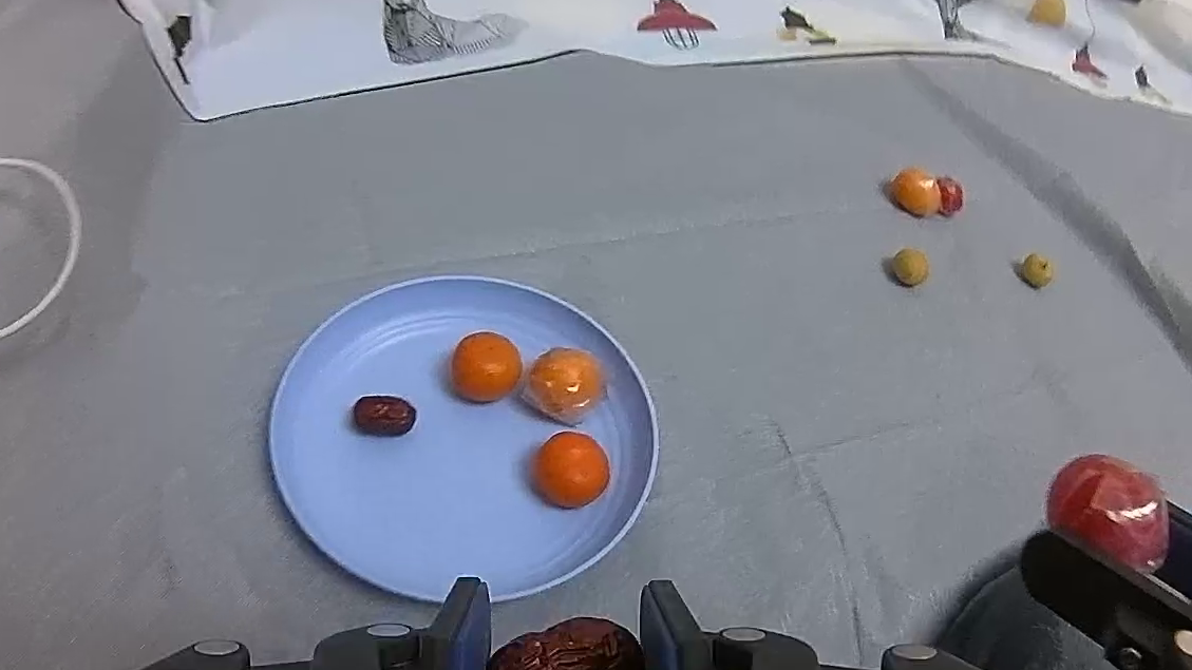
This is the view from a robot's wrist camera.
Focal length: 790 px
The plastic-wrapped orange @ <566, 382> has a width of 3.8 centimetres.
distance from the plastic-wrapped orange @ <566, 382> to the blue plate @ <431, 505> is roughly 9.3 centimetres
